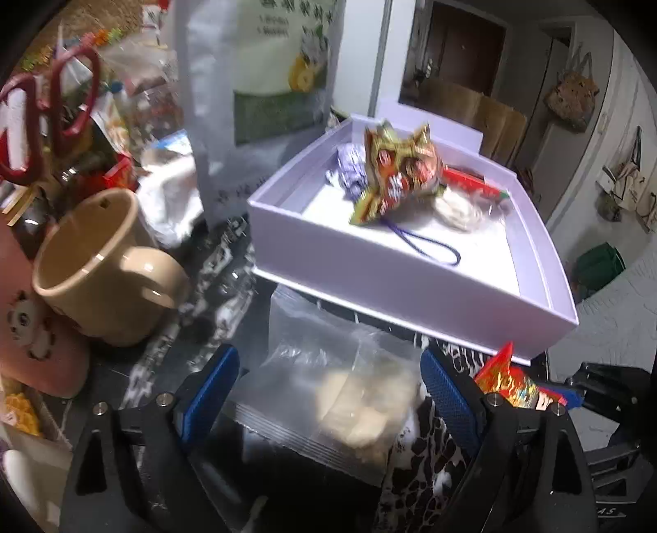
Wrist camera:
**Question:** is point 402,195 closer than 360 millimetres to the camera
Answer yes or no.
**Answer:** Yes.

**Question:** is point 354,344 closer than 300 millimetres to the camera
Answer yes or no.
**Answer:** Yes.

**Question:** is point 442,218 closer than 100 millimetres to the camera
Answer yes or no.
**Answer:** No.

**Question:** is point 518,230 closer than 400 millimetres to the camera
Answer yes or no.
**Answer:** Yes.

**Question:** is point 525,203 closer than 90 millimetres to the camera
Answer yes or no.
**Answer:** No.

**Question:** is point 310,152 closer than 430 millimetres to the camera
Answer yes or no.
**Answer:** Yes.

